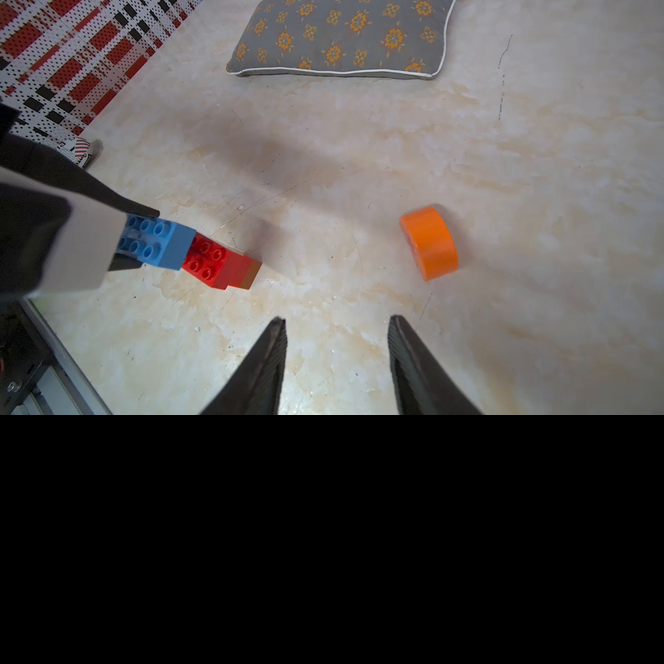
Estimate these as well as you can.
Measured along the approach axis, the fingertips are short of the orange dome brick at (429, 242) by 11 centimeters.
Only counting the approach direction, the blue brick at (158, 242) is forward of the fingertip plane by 8 centimeters.
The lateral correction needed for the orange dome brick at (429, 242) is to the right.
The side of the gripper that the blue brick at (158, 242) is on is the left.
